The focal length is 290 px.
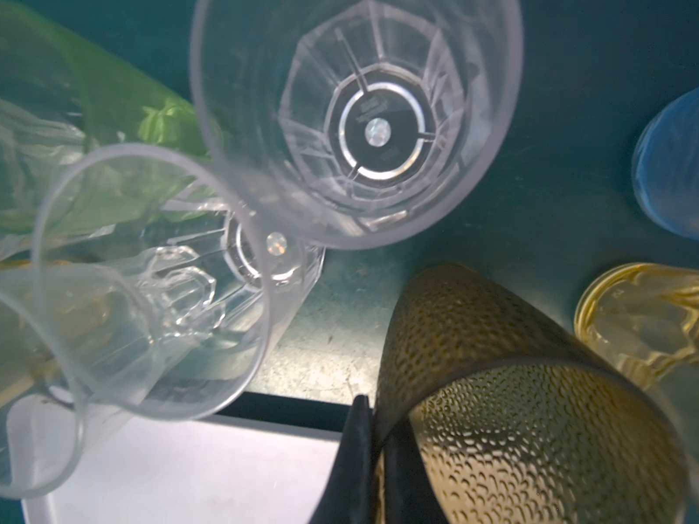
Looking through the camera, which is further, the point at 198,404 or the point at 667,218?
the point at 667,218

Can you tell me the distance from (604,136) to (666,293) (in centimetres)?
7.6

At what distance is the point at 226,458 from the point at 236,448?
12 millimetres

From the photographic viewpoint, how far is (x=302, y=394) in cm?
19.5

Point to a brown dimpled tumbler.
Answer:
[516, 430]

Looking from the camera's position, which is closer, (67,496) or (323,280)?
(323,280)

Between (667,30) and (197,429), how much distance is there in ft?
1.104

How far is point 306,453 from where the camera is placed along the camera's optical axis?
7.95 inches

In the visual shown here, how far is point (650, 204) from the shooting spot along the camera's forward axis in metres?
0.129

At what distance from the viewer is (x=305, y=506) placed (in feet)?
0.693

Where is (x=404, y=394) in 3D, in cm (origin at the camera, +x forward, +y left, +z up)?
(7.4, -1.4, -3.1)

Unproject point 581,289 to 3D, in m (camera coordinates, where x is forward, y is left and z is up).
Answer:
(0.148, -0.122, -0.013)

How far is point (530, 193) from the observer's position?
144 millimetres

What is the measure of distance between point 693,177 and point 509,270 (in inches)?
3.11

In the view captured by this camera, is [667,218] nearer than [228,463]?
Yes

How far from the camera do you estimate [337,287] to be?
17.6cm

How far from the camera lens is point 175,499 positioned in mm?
234

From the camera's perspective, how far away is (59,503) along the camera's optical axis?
0.259m
